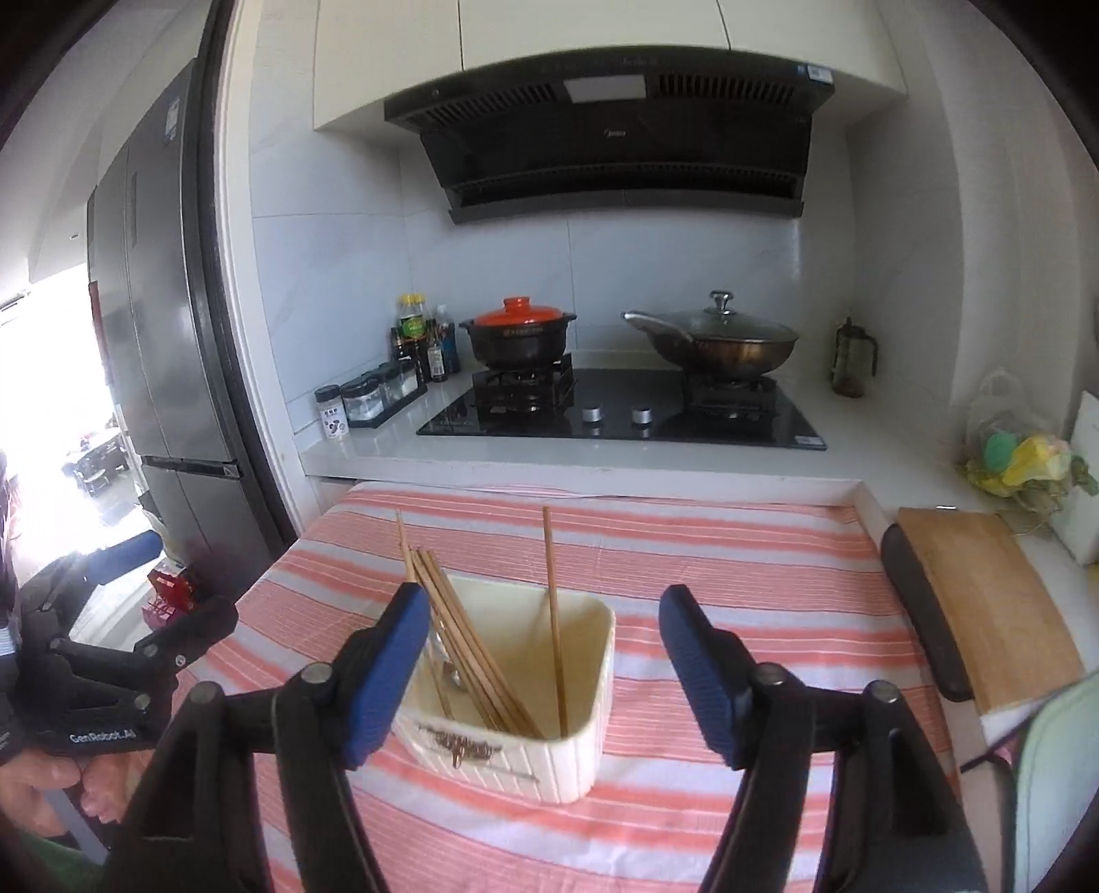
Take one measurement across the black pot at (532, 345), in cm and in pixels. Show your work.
Actual span ≈ 19.5 cm
Edge pixels: (472, 346), (565, 340)
Span in the image = √((565 - 472)² + (346 - 340)²) = 93 px
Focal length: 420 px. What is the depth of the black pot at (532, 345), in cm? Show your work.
Depth = focal length × actual span / span in the image = 420 × 19.5 / 93 = 88.1 cm
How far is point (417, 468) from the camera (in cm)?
69.9
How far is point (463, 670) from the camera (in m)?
0.299
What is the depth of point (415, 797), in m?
0.259
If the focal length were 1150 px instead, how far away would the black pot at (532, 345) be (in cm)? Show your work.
Depth = focal length × actual span / span in the image = 1150 × 19.5 / 93 = 241.1 cm
